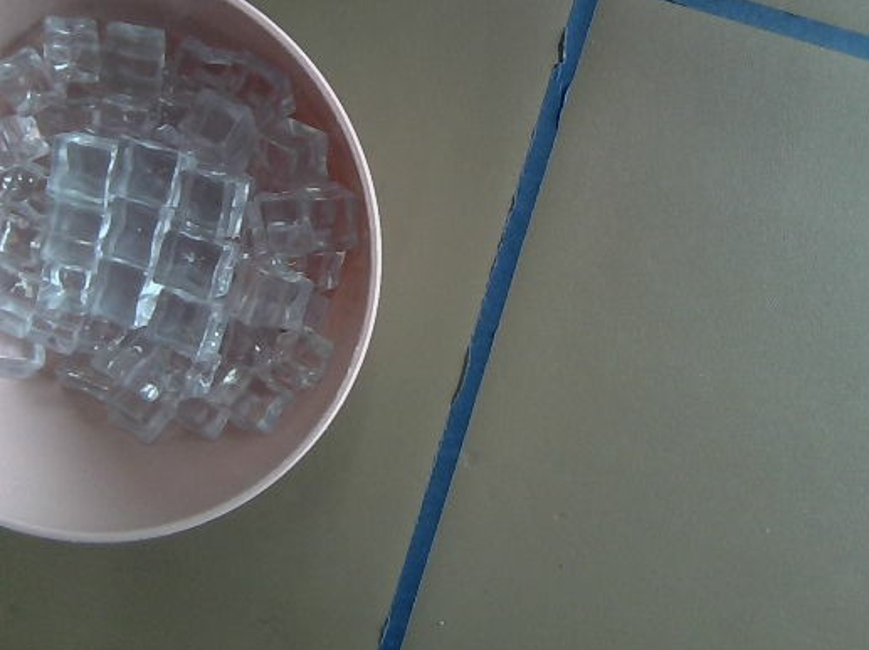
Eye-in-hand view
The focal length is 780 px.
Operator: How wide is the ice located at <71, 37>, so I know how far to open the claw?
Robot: ~21 millimetres
